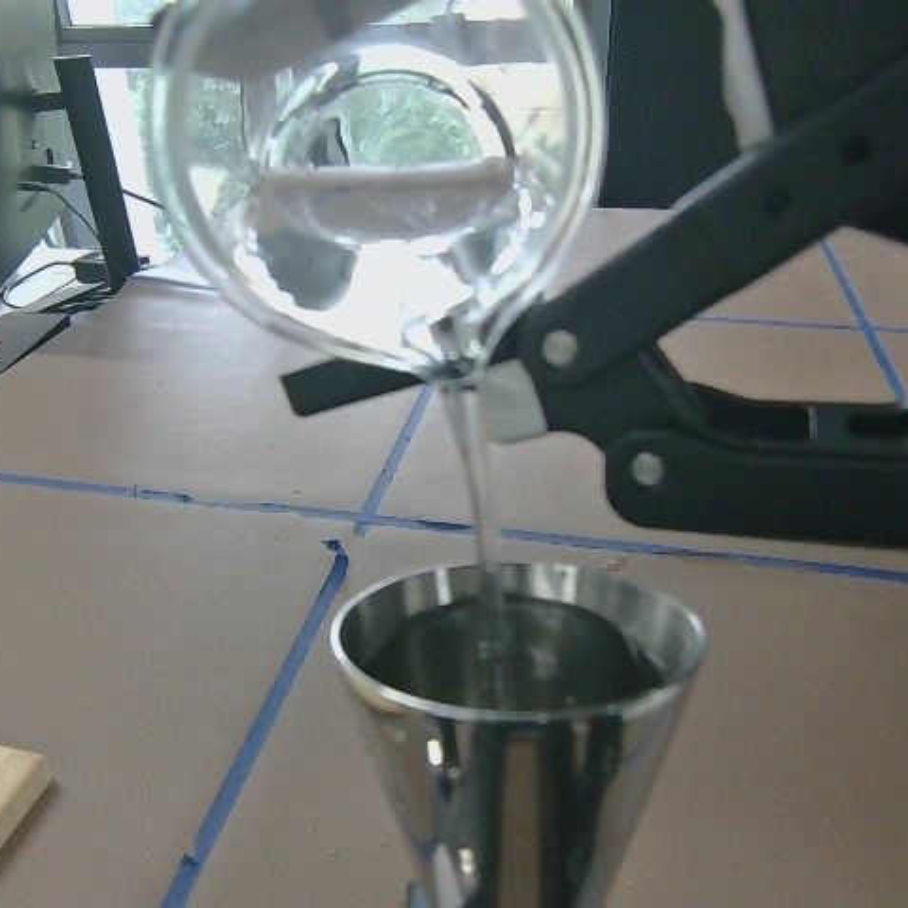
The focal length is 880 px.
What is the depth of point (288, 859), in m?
0.388
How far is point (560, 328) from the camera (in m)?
0.129
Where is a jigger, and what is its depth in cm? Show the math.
Location: (519, 719)
Opposite edges: (364, 735), (670, 735)
Apparent size = 670 - 364 = 306 px
Physical size ≈ 5.4 cm
Depth = focal length * physical size / apparent size = 880 * 5.4 / 306 = 15.5 cm
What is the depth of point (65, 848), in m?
0.393
